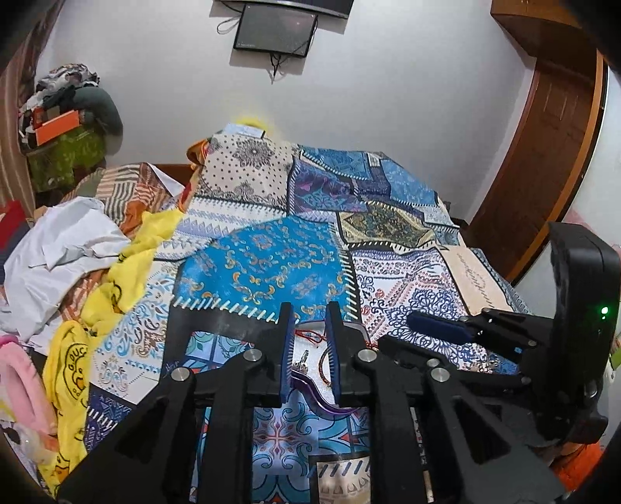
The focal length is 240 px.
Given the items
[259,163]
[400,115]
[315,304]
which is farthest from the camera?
[400,115]

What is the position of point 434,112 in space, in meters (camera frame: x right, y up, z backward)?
(0.873, 0.977, -1.323)

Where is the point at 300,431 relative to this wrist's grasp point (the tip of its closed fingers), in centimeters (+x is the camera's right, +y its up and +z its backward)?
(-0.9, -12.6, -3.5)

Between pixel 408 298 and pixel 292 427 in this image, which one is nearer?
pixel 292 427

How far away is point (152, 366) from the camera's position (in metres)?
0.191

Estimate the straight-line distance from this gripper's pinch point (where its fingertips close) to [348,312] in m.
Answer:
0.170

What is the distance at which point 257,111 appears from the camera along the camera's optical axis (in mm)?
1202

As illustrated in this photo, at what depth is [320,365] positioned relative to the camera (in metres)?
0.205

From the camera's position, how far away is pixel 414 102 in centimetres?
127.2

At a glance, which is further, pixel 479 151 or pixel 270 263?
pixel 479 151

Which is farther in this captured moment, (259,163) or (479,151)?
(479,151)

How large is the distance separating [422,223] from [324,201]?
26.7 centimetres

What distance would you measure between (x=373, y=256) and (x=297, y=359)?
0.722 feet

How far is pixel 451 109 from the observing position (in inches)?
51.39

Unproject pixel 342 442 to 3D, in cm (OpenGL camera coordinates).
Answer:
(2.8, -17.4, -16.3)

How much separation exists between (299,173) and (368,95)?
104.5 centimetres

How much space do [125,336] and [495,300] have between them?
56.9 centimetres

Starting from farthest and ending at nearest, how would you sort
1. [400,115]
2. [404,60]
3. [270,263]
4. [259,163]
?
1. [400,115]
2. [404,60]
3. [259,163]
4. [270,263]

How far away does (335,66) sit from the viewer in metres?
1.077

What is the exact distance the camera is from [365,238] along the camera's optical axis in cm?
44.2

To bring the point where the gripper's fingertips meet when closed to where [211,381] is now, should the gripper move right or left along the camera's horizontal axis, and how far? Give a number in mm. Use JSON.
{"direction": "left", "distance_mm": 33}

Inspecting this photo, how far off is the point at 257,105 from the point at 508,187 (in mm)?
2069

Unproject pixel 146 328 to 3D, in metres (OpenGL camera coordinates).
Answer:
(-0.181, -0.086, -0.207)

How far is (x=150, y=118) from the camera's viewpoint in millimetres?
1042

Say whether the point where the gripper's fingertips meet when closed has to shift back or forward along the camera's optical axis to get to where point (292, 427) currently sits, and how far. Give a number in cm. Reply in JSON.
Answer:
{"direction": "forward", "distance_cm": 3.6}

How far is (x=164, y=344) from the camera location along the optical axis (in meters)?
0.207

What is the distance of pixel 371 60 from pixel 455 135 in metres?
0.888
